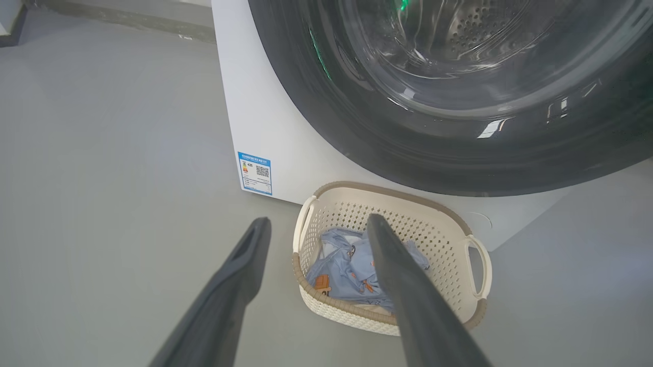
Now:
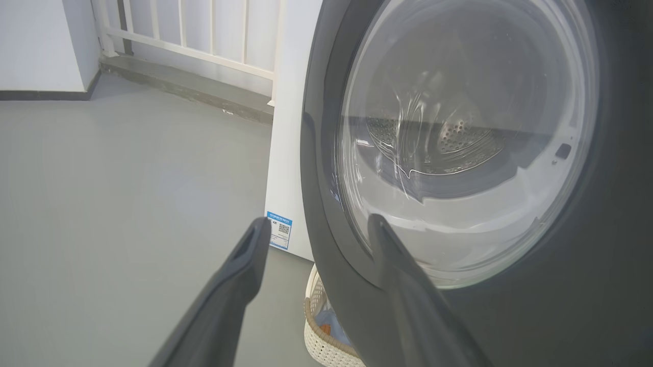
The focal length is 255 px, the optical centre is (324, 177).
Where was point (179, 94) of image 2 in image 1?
[123, 22]
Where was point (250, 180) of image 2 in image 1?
[222, 117]
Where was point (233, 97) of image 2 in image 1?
[189, 16]
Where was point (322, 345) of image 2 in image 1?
[319, 303]
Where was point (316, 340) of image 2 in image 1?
[312, 300]
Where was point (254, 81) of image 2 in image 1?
out of view
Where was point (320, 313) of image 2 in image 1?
[316, 263]
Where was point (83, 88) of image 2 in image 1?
[6, 31]
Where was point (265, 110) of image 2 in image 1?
hidden
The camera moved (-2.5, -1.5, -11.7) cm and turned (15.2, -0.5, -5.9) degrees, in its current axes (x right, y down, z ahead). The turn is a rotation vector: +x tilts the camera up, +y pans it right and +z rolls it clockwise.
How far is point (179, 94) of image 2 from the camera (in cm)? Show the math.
Match in image 1: (123, 22)
Lens distortion: too large to triangulate
Depth ~ 124.5 cm
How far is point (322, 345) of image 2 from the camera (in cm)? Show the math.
Match in image 1: (319, 303)
Lens distortion: small
With the camera's turn undone = (319, 303) rotated by (-15.2, 0.5, 5.9) degrees = (301, 401)
Parallax in y = 401 - 345 = 56 px
Pixels from centre = 401 - 177 = 224 px
Depth = (focal length * move down - pixels from centre * move ahead) / parallax = (255 * (-1.5) - 224 * (-11.7)) / 56 = (-382.5 - (-2620.8)) / 56 = 2238.3 / 56 = 40.0 cm
